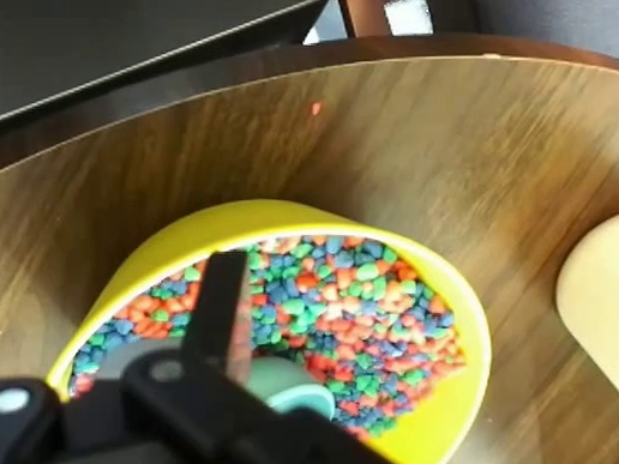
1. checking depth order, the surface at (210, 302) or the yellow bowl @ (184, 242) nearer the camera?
the surface at (210, 302)
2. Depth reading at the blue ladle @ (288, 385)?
about 373 mm
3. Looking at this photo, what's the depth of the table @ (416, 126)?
about 371 mm
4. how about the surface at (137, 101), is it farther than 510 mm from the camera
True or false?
false
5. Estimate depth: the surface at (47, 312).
about 371 mm
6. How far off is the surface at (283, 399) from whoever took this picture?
about 371 mm
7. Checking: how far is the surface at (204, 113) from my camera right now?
about 337 mm
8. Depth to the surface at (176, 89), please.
about 332 mm
